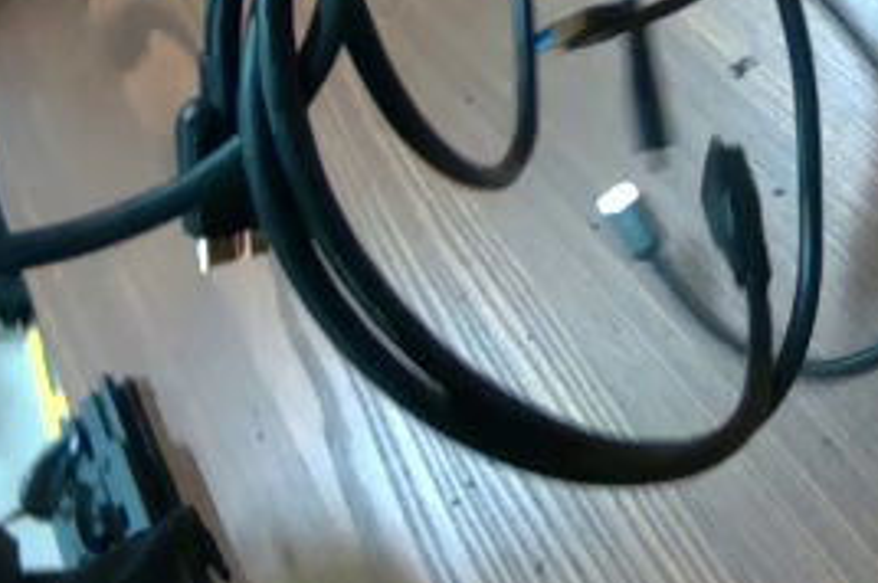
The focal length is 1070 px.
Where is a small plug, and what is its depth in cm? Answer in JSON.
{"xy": [627, 214], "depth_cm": 43.3}
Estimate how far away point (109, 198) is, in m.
0.67
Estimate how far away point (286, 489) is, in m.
0.51
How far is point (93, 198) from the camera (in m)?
0.68
